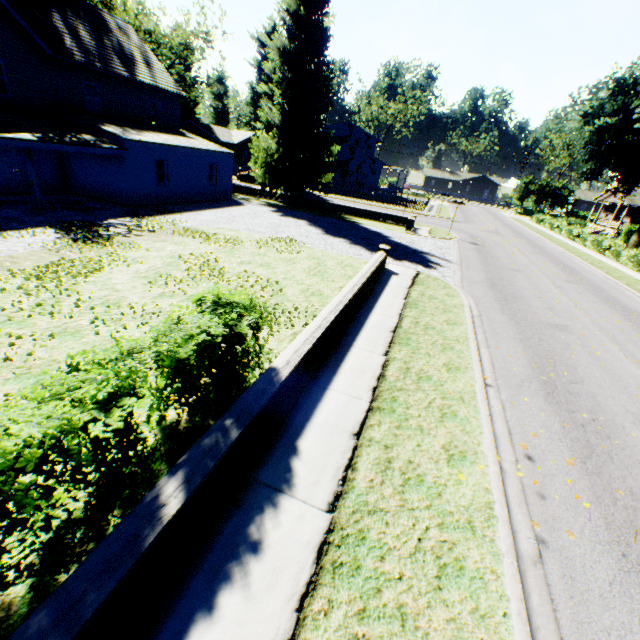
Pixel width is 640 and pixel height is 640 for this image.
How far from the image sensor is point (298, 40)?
75.0 ft

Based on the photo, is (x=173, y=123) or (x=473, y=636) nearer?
(x=473, y=636)

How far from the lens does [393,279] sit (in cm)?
1266

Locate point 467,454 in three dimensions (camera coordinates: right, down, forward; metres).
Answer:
(2.31, 2.10, 5.00)

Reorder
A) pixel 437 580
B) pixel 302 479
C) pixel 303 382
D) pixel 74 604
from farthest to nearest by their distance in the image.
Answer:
pixel 303 382, pixel 302 479, pixel 437 580, pixel 74 604

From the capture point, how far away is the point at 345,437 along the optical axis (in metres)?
4.97

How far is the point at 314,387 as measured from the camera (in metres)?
5.95

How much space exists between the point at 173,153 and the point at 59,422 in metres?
22.4

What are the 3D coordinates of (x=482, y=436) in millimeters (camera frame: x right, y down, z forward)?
(2747, 1970, 5410)

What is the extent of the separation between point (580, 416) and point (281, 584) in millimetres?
6604

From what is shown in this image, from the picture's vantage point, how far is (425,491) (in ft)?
14.1

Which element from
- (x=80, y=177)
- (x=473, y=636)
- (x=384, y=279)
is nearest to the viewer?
(x=473, y=636)

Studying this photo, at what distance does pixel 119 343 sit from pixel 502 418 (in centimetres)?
644

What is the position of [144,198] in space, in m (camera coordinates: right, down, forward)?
(-10.57, -7.31, 19.27)

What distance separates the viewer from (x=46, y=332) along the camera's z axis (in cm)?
646

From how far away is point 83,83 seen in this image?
62.3ft

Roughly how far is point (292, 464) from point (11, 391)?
4535 millimetres

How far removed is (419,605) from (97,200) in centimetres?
2292

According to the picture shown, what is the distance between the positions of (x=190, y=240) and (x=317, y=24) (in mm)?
19608

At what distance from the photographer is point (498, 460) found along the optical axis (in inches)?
203

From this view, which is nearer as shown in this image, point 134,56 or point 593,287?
point 593,287

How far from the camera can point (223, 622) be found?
2.84 meters
